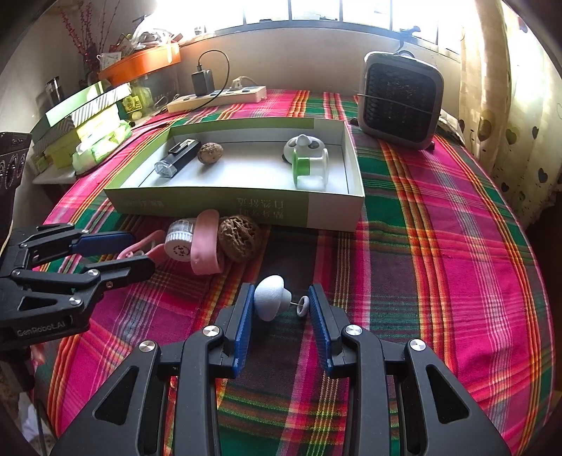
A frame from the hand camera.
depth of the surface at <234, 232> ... 5.2 inches.
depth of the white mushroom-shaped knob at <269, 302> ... 4.1 inches.
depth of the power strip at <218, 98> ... 16.0 inches.
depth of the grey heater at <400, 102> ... 8.1 inches.
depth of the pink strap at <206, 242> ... 5.2 inches.
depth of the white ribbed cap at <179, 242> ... 5.3 inches.
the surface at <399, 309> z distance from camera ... 4.6 inches.
